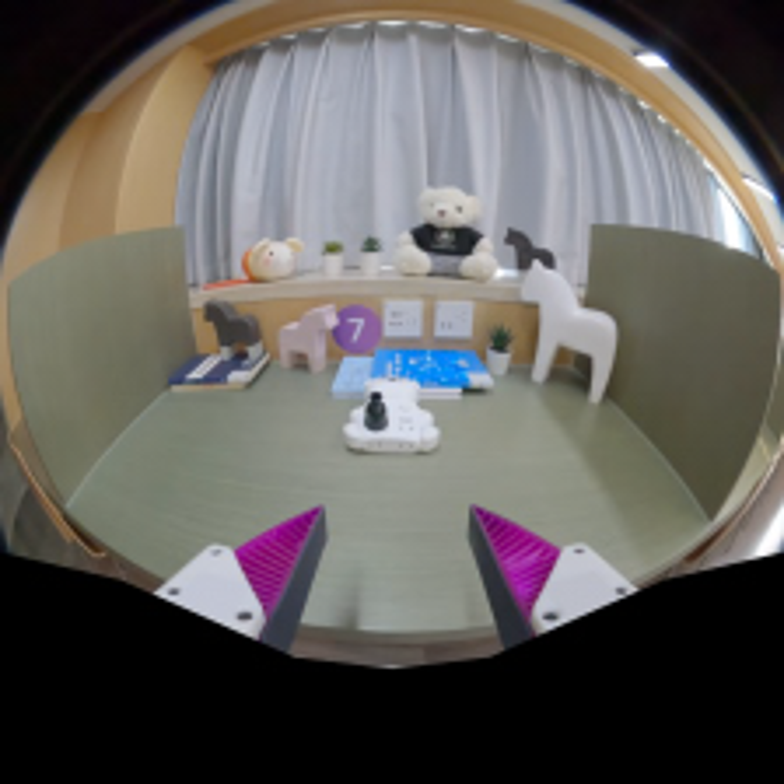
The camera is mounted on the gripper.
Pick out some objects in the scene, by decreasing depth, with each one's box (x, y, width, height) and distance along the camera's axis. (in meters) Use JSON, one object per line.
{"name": "small potted plant", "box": [322, 242, 21, 34], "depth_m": 0.740}
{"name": "small potted plant", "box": [360, 234, 22, 42], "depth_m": 0.699}
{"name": "purple round sign", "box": [332, 304, 50, 50], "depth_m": 0.697}
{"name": "white wall socket", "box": [385, 301, 39, 39], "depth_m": 0.676}
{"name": "white wall socket", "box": [434, 301, 38, 39], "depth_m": 0.670}
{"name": "white plush toy", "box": [242, 238, 62, 46], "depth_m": 0.668}
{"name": "white plush toy", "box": [396, 186, 101, 94], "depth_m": 0.668}
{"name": "black horse figurine", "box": [504, 228, 52, 42], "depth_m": 0.664}
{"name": "small potted plant", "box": [486, 326, 28, 48], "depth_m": 0.657}
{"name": "pink horse figurine", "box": [280, 304, 60, 70], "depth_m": 0.631}
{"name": "black horse figurine", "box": [203, 301, 59, 63], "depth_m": 0.623}
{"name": "blue book", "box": [332, 357, 42, 42], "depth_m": 0.618}
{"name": "blue book", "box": [168, 354, 102, 38], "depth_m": 0.610}
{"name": "blue book", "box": [371, 350, 123, 49], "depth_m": 0.604}
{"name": "white horse figurine", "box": [522, 262, 94, 140], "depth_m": 0.544}
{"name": "white game controller", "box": [343, 378, 98, 74], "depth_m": 0.440}
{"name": "black chess piece", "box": [364, 392, 24, 38], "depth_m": 0.413}

